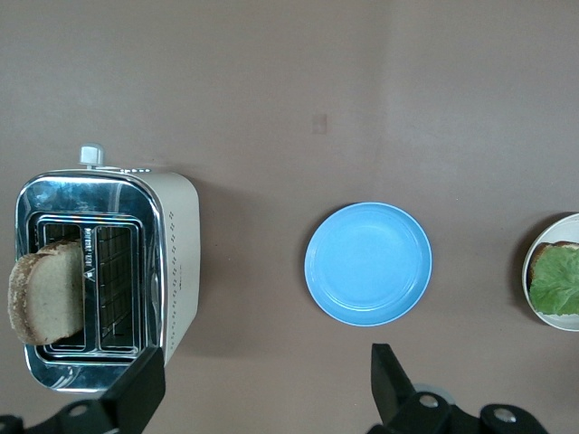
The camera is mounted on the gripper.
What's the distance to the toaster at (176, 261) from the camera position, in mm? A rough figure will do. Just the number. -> 412
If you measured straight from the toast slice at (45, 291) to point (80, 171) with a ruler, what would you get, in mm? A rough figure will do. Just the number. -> 124
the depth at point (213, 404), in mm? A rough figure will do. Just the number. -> 592
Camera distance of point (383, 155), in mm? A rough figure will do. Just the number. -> 538
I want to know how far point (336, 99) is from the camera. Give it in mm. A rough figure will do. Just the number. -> 523
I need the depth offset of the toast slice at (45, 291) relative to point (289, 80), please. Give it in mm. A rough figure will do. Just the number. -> -174
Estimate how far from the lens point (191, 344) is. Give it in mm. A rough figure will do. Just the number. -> 574
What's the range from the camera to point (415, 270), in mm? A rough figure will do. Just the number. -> 555
